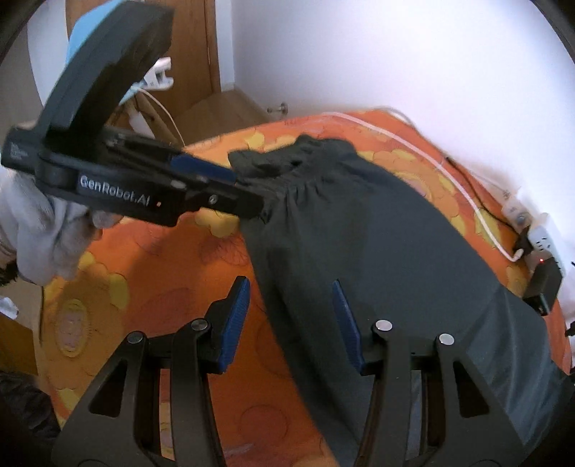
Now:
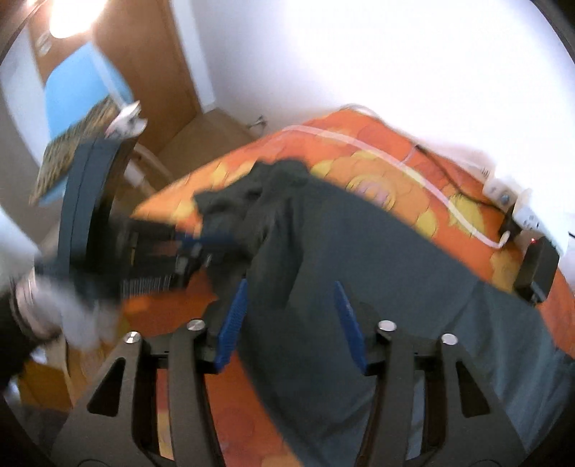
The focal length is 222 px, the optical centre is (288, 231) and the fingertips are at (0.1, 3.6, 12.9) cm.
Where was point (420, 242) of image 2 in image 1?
[459, 239]
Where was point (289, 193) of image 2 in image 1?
[338, 170]
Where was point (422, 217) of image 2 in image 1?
[454, 219]
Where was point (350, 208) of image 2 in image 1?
[399, 193]
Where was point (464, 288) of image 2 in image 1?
[490, 288]
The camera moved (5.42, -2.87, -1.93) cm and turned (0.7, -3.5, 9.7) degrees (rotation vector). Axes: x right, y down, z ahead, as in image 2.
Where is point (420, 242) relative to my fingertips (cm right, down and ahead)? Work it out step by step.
In image 1: (459, 239)
Lens distortion: too large to triangulate
Estimated depth: about 18.1 cm
Right of the camera: about 12.4 cm
Down from the camera: about 1.0 cm
Offset = (right, down, depth) - fingertips = (12.4, 1.0, 18.1) - (0.1, 3.6, 12.9) = (12.3, -2.6, 5.2) cm
Between the fingers? no
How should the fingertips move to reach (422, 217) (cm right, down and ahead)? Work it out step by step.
In image 1: (454, 219)
Lens distortion: too large to triangulate
Estimated depth: about 21.8 cm
Right of the camera: about 15.2 cm
Down from the camera: about -1.6 cm
Offset = (right, down, depth) - fingertips = (15.2, -1.6, 21.8) - (0.1, 3.6, 12.9) = (15.1, -5.2, 8.9) cm
Between the fingers? no
